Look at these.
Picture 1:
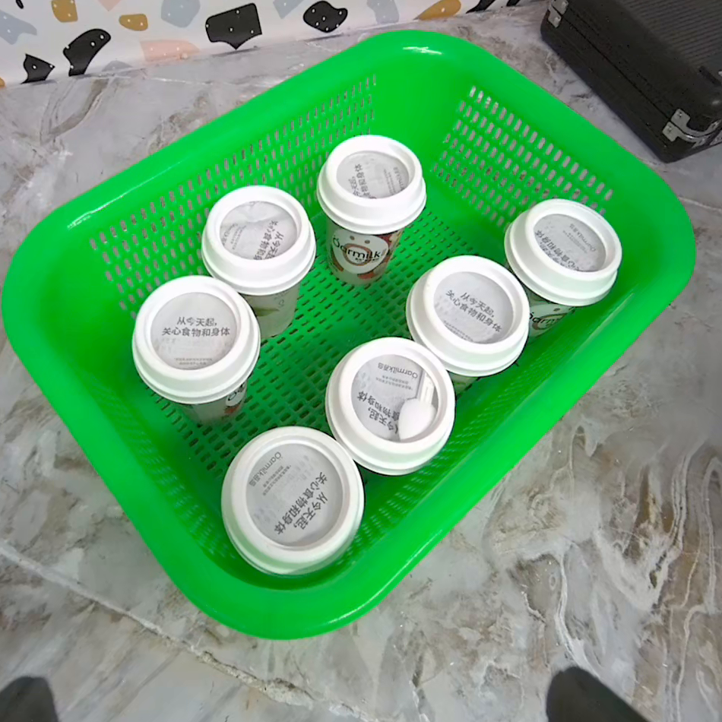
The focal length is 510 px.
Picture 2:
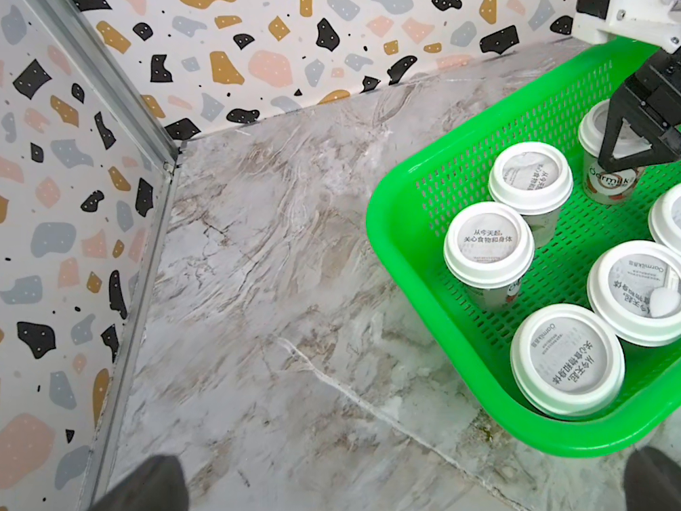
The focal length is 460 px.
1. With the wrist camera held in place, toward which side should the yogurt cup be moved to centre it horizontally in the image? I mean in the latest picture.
left
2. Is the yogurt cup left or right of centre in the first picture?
left
